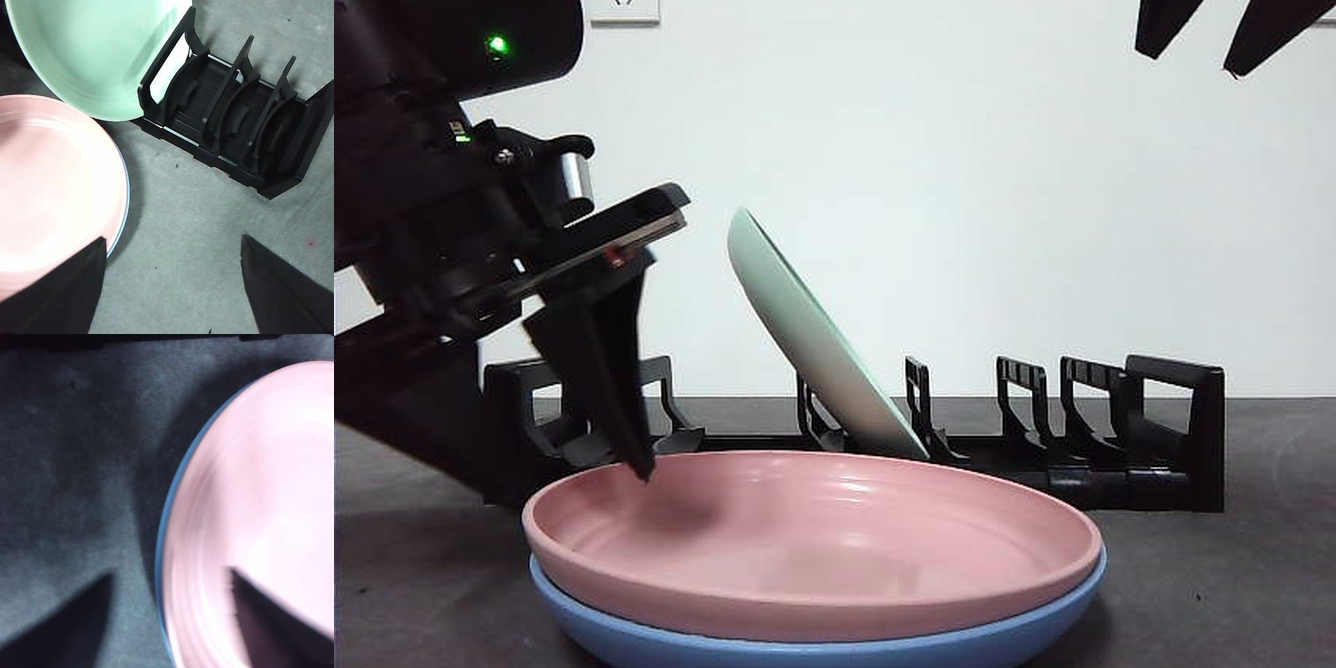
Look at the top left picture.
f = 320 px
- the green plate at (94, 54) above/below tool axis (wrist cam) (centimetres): 6 up
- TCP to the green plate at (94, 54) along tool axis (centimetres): 22
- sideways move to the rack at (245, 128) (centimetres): 8 to the right
